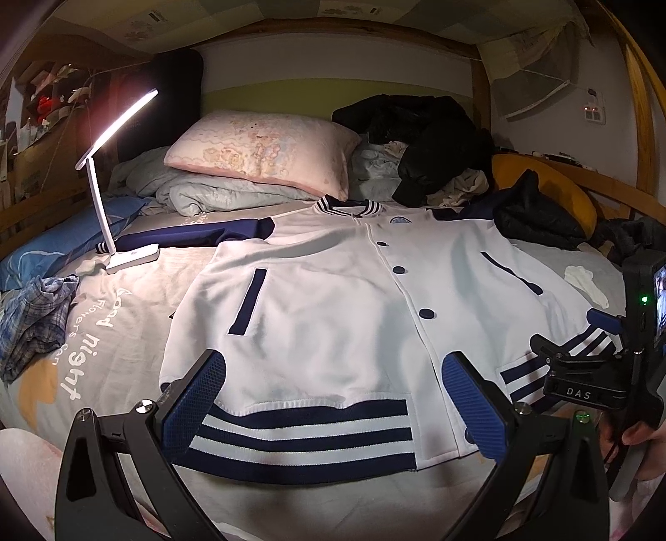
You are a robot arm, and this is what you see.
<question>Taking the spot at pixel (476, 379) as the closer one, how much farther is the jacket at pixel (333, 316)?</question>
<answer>About 207 mm further away.</answer>
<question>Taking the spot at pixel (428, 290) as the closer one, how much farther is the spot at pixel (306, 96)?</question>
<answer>About 638 mm further away.</answer>
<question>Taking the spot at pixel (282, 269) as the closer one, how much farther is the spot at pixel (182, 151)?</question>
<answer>About 276 mm further away.</answer>
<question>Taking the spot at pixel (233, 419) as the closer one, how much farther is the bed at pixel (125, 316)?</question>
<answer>About 103 mm further away.</answer>
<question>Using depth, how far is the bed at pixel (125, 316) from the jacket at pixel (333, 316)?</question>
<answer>Estimated: 294 mm.</answer>
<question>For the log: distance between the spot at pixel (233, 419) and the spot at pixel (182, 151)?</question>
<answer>I'd say 845 mm.</answer>
